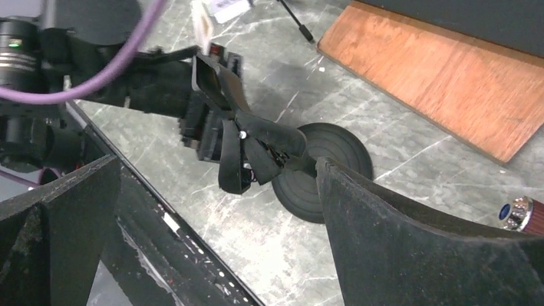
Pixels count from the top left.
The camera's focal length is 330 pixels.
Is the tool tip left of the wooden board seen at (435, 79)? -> Yes
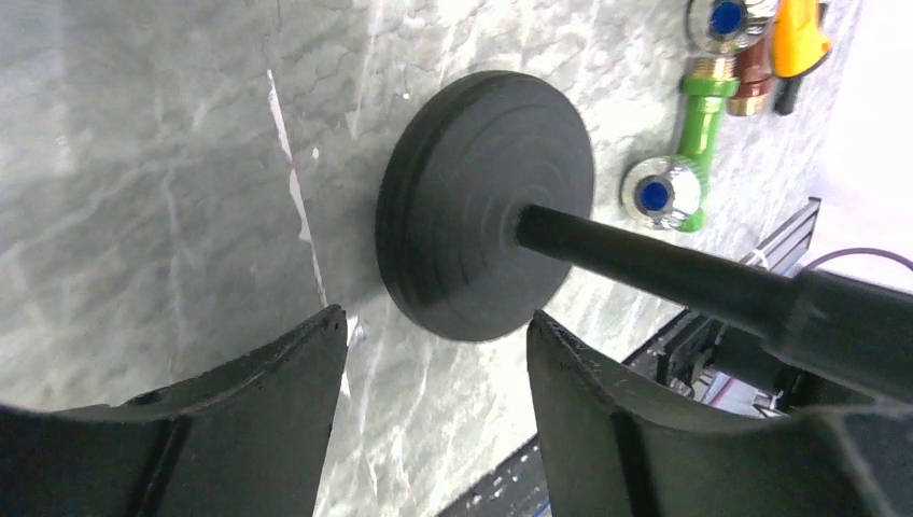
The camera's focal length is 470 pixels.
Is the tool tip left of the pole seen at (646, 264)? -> Yes
